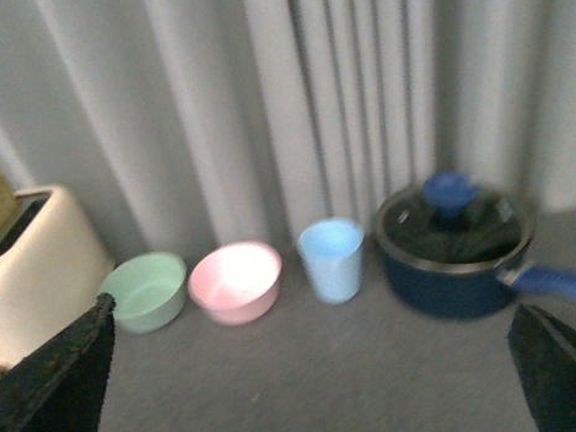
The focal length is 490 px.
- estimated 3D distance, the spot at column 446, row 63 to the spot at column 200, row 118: 30 cm
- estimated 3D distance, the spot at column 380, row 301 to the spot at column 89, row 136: 44 cm
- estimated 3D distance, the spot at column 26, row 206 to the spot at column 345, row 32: 46 cm
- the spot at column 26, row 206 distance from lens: 63 cm
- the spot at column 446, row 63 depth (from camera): 59 cm
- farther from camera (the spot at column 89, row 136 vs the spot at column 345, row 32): the spot at column 89, row 136
